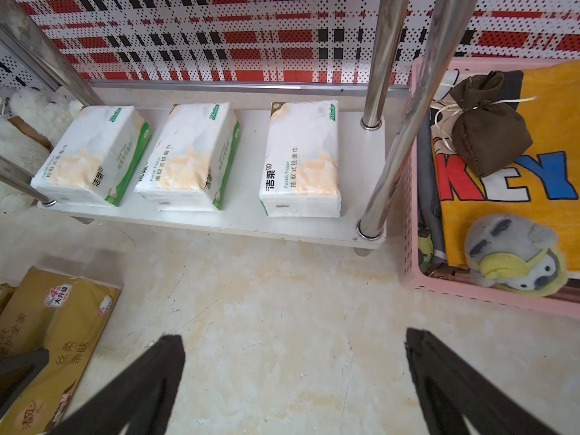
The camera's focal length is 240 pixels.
Input: If the left half of the photo were blacked out, could you still see the brown pouch?
Output: yes
Input: Cropping slivers off the image's lower edge, which object is lost sooner, the grey plush or the brown pouch?
Output: the grey plush
Input: Which side of the image centre has room free of the brown pouch, left or right?
Output: left
